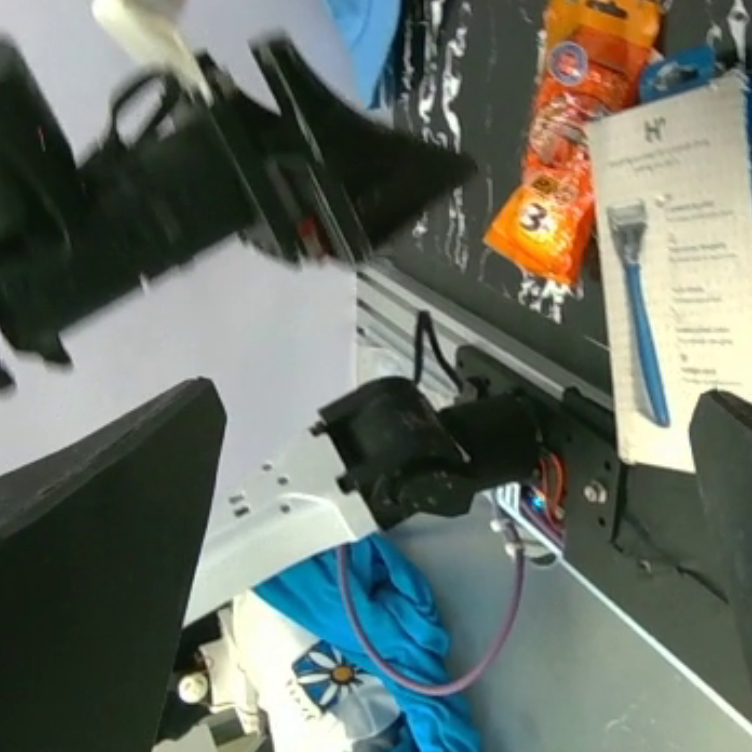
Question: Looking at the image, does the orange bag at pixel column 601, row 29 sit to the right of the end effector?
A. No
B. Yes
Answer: B. Yes

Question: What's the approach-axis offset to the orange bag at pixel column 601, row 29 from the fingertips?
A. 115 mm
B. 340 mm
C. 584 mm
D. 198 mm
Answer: B. 340 mm

